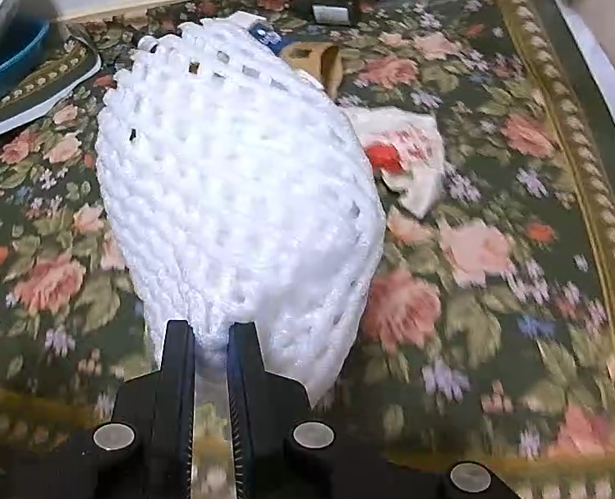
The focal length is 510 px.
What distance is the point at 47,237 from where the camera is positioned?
388mm

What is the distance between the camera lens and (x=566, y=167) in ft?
1.245

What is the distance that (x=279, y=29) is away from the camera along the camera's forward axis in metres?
0.567

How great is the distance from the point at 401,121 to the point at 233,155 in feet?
0.869

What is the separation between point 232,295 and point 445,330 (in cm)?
21.0

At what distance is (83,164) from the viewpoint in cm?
44.5

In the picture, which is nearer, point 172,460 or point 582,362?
point 172,460

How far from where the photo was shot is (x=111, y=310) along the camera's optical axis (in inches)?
13.24

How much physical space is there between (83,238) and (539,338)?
0.349m

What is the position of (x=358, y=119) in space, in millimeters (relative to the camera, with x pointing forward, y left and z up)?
(385, -42, 100)

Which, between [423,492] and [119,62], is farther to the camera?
[119,62]

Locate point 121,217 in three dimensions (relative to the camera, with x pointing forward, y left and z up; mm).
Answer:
(141, 55, 9)

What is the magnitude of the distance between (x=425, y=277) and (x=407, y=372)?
0.069 metres

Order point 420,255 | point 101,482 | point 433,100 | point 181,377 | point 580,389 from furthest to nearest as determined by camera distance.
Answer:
point 433,100 → point 420,255 → point 580,389 → point 181,377 → point 101,482

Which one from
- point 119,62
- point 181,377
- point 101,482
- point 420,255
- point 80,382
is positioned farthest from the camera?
point 119,62

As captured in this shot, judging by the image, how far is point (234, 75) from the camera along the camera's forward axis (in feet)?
0.433

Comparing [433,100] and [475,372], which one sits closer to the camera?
[475,372]

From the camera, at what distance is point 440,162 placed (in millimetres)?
352

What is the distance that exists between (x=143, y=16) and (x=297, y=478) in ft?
2.167

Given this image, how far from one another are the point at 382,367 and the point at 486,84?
30.8 centimetres

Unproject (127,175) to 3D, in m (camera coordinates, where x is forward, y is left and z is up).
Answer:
(0.134, 0.050, 0.021)

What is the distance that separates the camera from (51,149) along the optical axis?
47.0cm

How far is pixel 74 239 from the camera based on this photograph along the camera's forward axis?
38.4 centimetres
